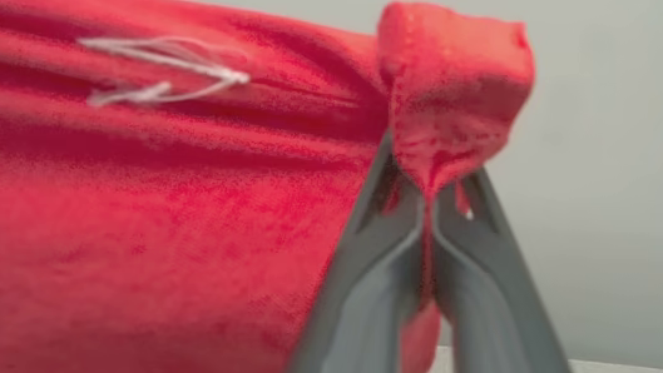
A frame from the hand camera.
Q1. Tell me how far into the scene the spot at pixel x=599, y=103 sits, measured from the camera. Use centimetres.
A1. 53.7 cm

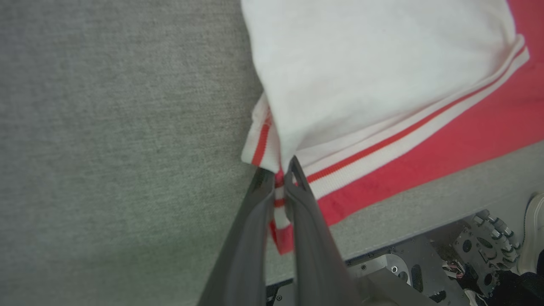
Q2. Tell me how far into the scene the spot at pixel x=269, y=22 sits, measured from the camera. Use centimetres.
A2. 8.6 cm

